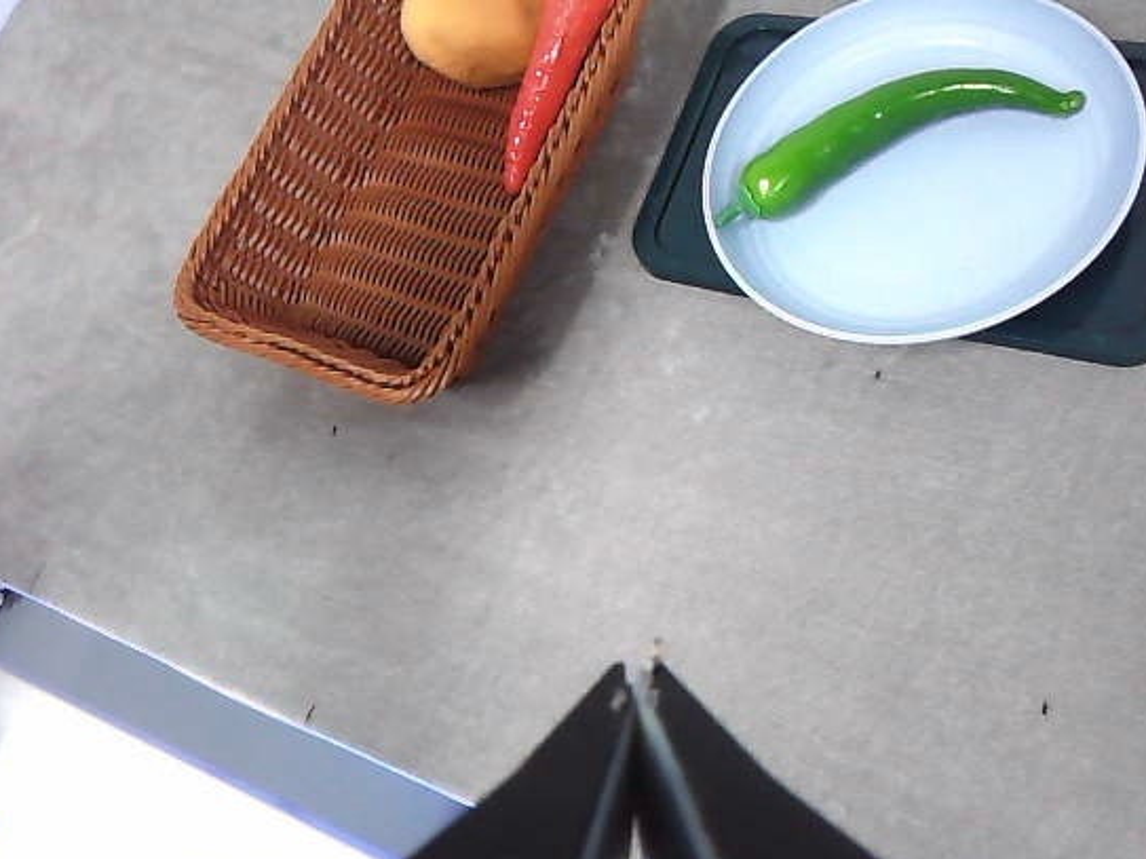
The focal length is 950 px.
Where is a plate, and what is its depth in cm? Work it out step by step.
Location: (969, 220)
Opposite edges: (705, 172), (1142, 172)
Span in pixels = 1142 - 705 = 437 px
True span: about 19.4 cm
Depth = focal length * true span / span in pixels = 950 * 19.4 / 437 = 42.2 cm
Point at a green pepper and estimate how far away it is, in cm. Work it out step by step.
Location: (857, 127)
Opposite edges: (739, 182), (1032, 80)
Span in pixels = sqrt((1032 - 739)^2 + (182 - 80)^2) = 310 px
True span: about 14.1 cm
Depth = focal length * true span / span in pixels = 950 * 14.1 / 310 = 43.2 cm
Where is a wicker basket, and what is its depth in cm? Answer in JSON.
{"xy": [359, 254], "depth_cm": 56.2}
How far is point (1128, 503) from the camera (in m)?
0.395
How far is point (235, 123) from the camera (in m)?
0.642
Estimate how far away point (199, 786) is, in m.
0.494
